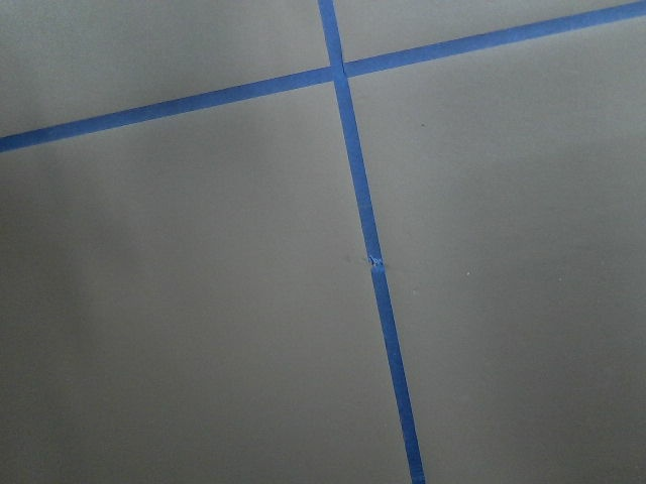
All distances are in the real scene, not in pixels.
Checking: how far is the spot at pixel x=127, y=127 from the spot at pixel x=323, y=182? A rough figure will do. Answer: Somewhere around 14 cm.
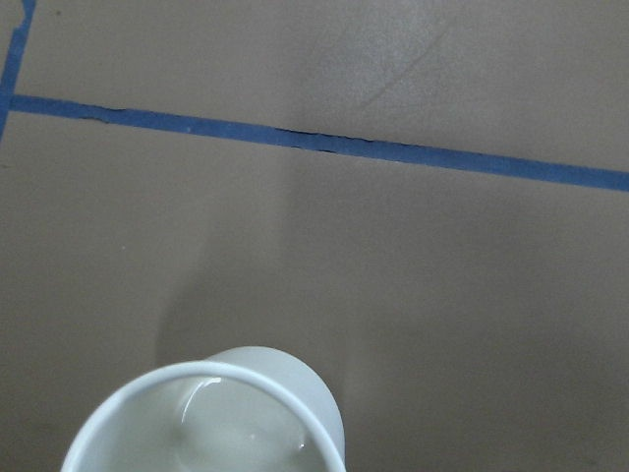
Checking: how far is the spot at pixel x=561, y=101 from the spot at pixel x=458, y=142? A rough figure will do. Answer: Somewhere around 6 cm.
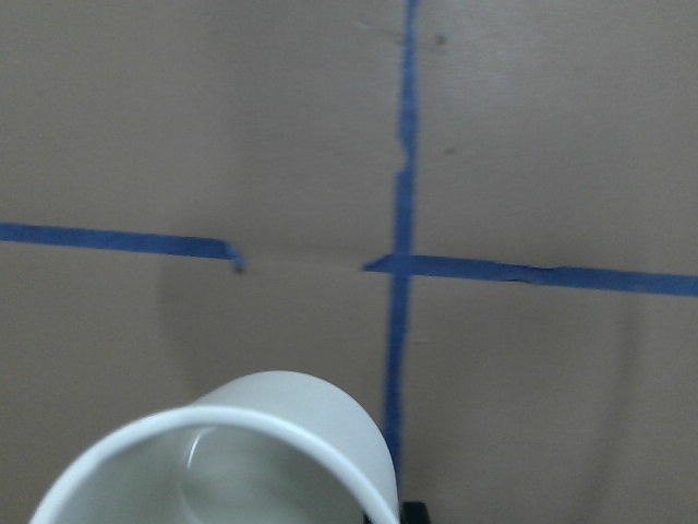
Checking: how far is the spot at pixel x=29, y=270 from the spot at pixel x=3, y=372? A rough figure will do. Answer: Somewhere around 6 cm.
